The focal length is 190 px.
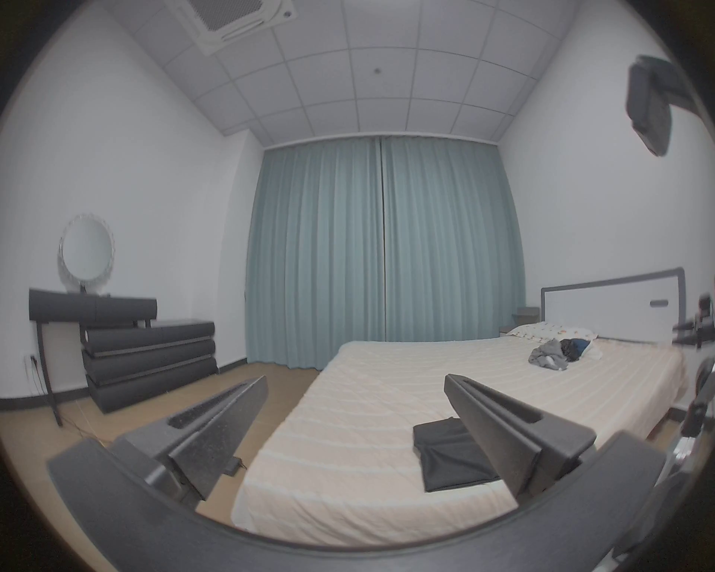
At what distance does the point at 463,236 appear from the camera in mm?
1887

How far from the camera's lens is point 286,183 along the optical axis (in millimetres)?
2183

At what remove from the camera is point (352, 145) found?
2141 mm

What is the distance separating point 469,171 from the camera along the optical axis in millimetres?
1959

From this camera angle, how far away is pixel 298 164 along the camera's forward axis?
219.3cm

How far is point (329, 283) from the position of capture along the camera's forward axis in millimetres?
2005

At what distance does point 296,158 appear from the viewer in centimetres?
220.9

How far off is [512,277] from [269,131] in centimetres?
345.8

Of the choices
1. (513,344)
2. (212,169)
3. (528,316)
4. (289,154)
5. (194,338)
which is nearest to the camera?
(513,344)

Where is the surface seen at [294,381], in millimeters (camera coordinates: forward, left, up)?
(1652, 584, -892)

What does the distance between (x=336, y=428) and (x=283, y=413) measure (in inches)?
36.48

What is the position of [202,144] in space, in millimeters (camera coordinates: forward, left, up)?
(1551, 1821, 1670)

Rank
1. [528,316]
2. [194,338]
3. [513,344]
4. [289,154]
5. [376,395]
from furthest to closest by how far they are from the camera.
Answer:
[289,154] → [528,316] → [194,338] → [513,344] → [376,395]

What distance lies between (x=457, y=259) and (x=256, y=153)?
2845mm

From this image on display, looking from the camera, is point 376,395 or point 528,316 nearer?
point 376,395

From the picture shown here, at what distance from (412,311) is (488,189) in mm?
1776

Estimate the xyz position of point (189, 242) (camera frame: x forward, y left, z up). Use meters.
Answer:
(1.632, 1.793, 0.465)

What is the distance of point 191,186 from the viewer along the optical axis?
1.56 m

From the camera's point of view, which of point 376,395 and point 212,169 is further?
point 212,169

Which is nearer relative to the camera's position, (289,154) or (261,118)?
(261,118)

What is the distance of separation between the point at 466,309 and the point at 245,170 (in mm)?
3003

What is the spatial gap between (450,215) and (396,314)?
124.1cm

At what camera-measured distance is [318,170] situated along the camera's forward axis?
2.15m
